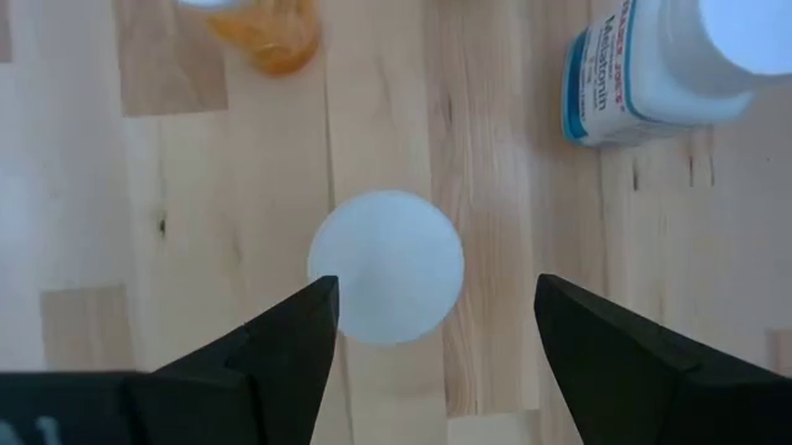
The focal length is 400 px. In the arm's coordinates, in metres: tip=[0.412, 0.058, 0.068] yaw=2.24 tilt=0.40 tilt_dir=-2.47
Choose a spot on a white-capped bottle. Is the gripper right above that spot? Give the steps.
White-capped bottle: pixel (386, 265)
Spot straight below the gripper: (439, 290)
Offset right in the picture ~ -0.015 m
Offset up in the picture ~ 0.007 m
Picture right, in the arm's axes = (cos(yaw), sin(yaw)) = (cos(2.24), sin(2.24)) = (-0.620, 0.784)
Picture up, in the arm's axes = (-sin(yaw), cos(yaw)) = (-0.784, -0.620)
Move = offset right * picture right + offset up * picture up = -0.015 * (-0.620, 0.784) + 0.007 * (-0.784, -0.620) = (0.004, -0.016) m
Goal = tip + move = (0.412, 0.058) + (0.004, -0.016) = (0.416, 0.042) m
Length of the move = sqrt(0.004**2 + (-0.016)**2) = 0.016 m
Lined up (within 0.02 m)? 0.016 < 0.02, so yes
